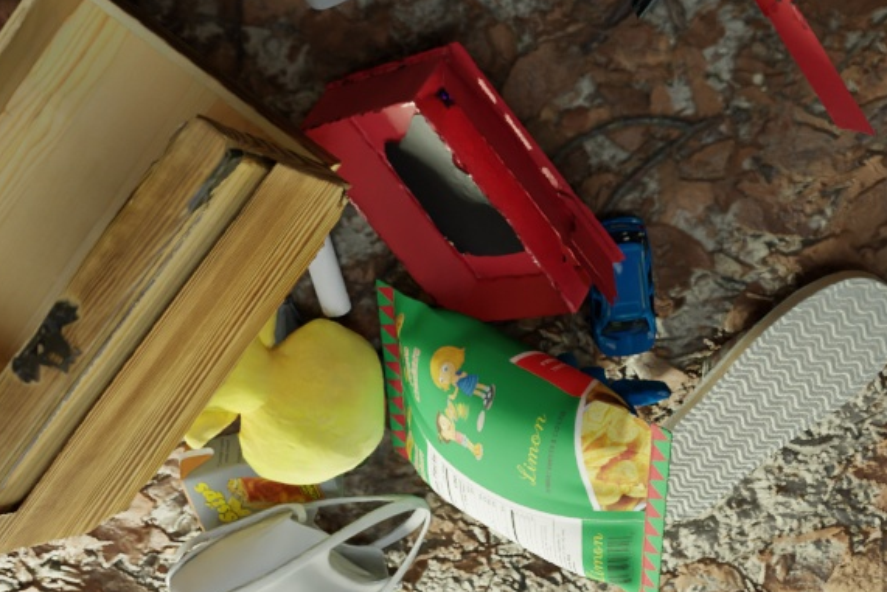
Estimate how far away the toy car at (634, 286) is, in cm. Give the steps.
Edge pixels: (613, 216), (625, 357)
True size ~ 10.9 cm
Apparent size = sqrt((625 - 613)**2 + (357 - 216)**2) = 142 px
Focal length ~ 1430 px
Distance = focal length * true size / apparent size = 1430 * 10.9 / 142 = 109.8 cm
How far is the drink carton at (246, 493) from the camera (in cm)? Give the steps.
Edge pixels: (196, 518), (322, 484)
True size ~ 10.9 cm
Apparent size = sqrt((322 - 196)**2 + (518 - 484)**2) = 131 px
Distance = focal length * true size / apparent size = 1430 * 10.9 / 131 = 119.0 cm
